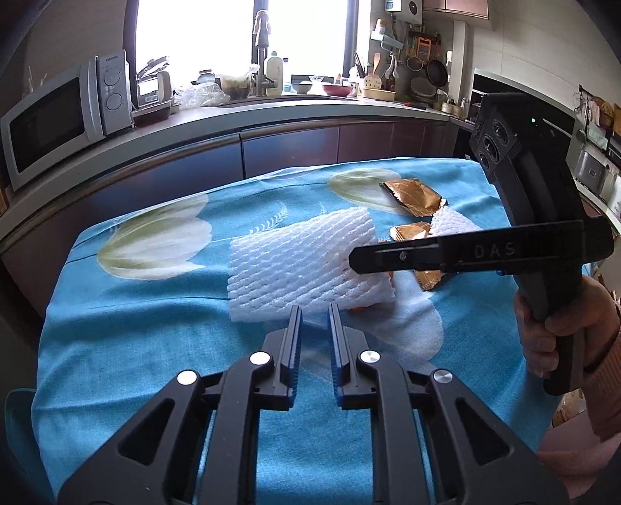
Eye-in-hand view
Would you say pixel (224, 99) is behind pixel (205, 370), depth-wise, from the camera's view? Return a boolean.
=> true
From where the camera sits, does pixel (420, 168) lie nearer than pixel (365, 385)? Return a boolean.
=> false
Estimate the camera's range to pixel (357, 451). Round it.
=> approximately 10 cm
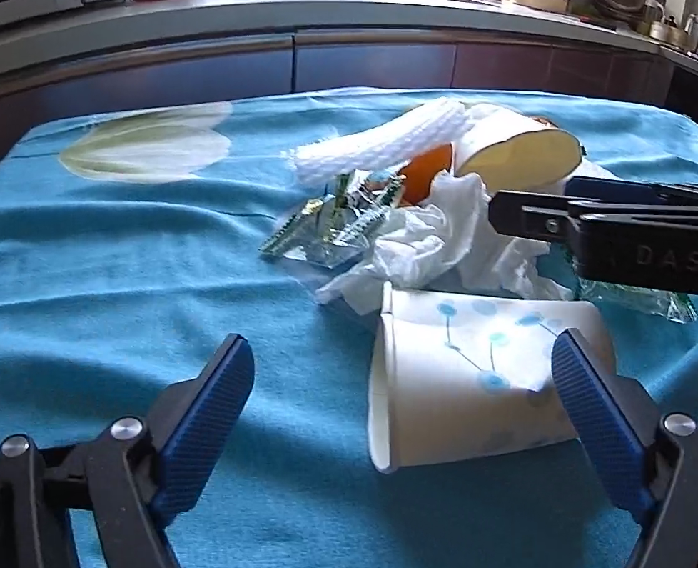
Would you say pixel (180, 262) is behind pixel (227, 200), depth-wise, from the camera's view? Return a boolean.
=> false
From where the camera sits, does pixel (482, 26) lie nearer than pixel (327, 145)? Return a boolean.
=> false
Estimate the camera's range to pixel (400, 13). Round it.
=> approximately 64 cm
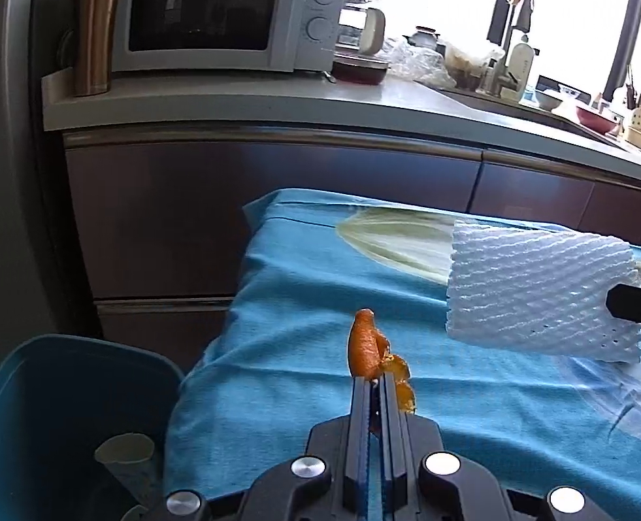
Would you say pixel (526, 252) is behind pixel (525, 42), depth-wise, from the camera's view? Return a boolean.
=> false
From where the camera sits, does pixel (551, 108) lie nearer than pixel (118, 514)? Return a boolean.
=> false
Estimate the camera's range to pixel (312, 50). Round it.
=> approximately 71 cm
